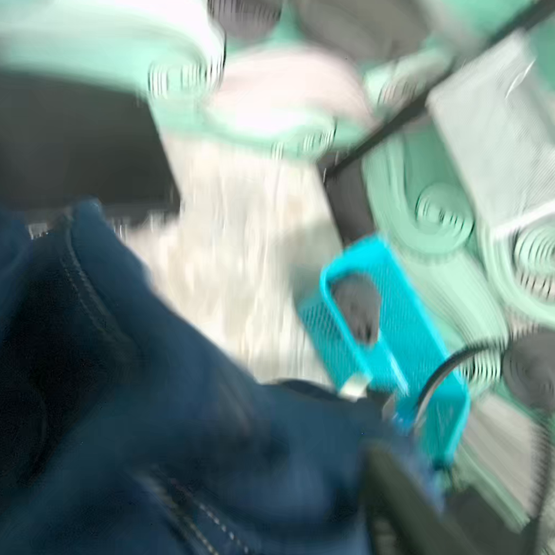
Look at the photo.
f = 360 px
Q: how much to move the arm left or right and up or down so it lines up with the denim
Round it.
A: left: 4 centimeters / up: 2 centimeters
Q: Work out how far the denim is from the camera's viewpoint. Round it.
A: 8 centimeters
